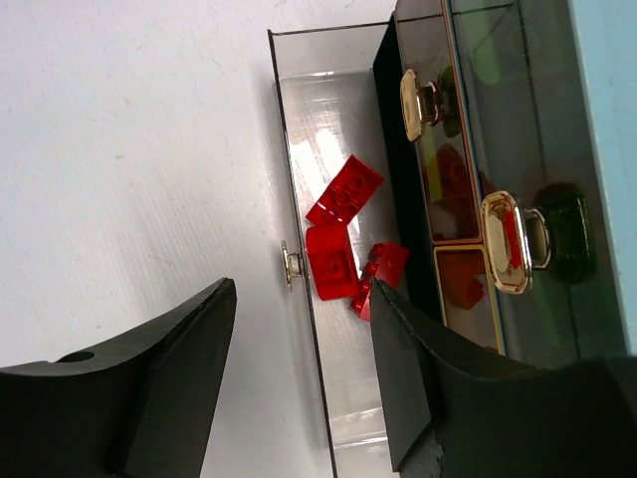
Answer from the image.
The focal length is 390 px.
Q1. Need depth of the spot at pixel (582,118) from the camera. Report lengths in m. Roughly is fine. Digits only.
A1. 0.12

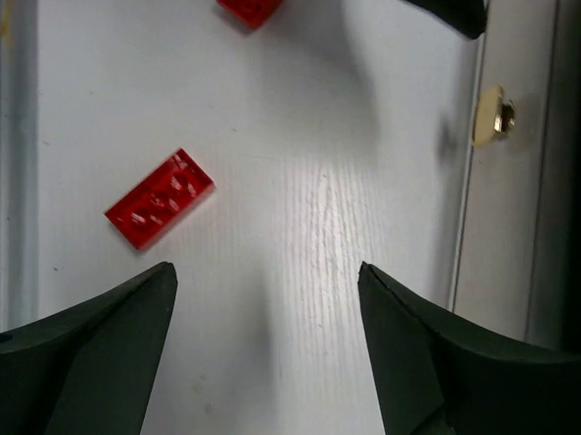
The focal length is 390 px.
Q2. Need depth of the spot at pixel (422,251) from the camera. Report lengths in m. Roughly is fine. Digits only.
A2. 0.28

